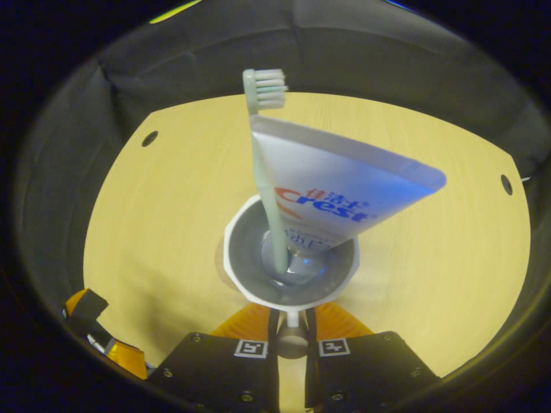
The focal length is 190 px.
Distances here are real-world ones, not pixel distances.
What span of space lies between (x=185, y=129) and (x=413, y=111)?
0.479 m

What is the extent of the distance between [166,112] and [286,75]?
339 mm

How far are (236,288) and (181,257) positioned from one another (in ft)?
0.307

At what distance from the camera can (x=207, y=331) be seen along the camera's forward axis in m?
0.179

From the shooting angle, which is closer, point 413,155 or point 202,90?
point 413,155

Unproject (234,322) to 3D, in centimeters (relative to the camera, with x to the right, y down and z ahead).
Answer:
(-2.6, 7.6, 8.7)

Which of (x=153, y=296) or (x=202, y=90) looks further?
(x=202, y=90)

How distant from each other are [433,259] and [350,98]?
0.352 meters

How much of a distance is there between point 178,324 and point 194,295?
71 millimetres

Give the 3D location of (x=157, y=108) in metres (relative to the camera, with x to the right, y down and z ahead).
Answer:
(-0.442, -0.408, 0.477)

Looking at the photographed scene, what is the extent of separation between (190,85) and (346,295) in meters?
0.671

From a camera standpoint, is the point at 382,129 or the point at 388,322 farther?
the point at 382,129

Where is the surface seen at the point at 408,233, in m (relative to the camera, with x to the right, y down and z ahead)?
(0.162, 0.037, 0.181)

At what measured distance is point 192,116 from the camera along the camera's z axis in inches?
13.51

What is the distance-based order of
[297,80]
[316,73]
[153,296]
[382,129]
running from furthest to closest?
[297,80], [316,73], [382,129], [153,296]

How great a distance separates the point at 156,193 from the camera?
273 millimetres

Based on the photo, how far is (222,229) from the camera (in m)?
0.226

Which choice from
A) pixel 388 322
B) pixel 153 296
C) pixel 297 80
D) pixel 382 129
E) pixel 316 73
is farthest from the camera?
pixel 297 80

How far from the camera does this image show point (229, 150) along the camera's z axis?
0.274 metres

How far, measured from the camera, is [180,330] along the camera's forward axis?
0.599 feet

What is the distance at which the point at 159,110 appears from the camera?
16.21 inches

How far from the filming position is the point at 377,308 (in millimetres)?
157

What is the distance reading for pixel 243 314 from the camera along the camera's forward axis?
98 mm
